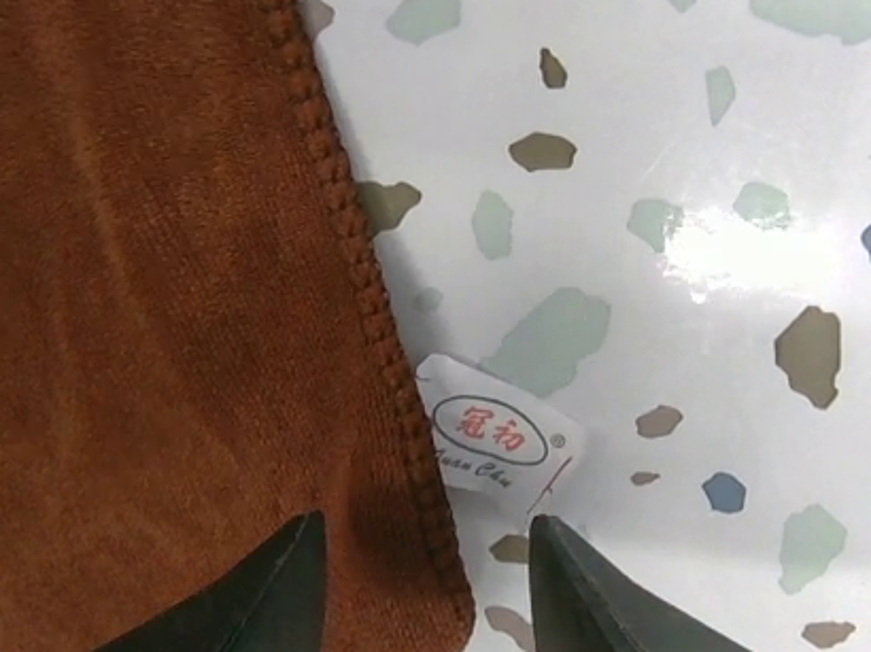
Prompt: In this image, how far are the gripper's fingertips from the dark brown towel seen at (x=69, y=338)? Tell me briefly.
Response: Around 0.078 metres, I'd say.

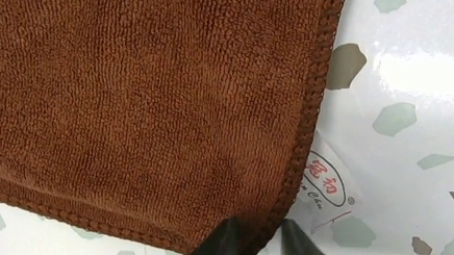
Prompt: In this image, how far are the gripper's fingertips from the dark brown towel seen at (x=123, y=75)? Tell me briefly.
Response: Around 0.070 metres, I'd say.

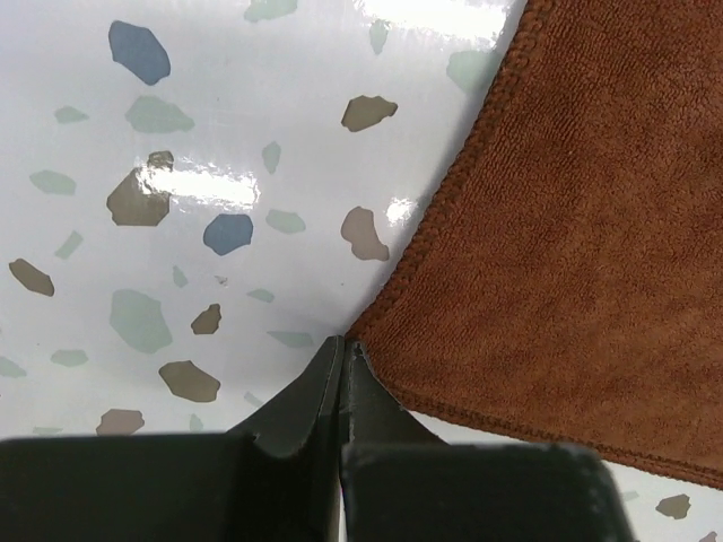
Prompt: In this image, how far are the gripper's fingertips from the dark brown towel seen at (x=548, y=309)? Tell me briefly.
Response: Around 0.069 metres, I'd say.

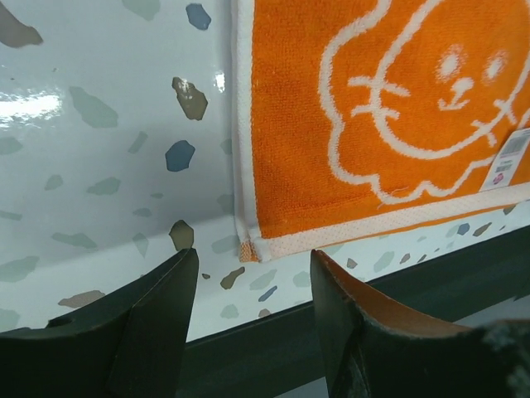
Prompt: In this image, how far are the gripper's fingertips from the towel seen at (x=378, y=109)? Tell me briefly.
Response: Around 0.095 metres, I'd say.

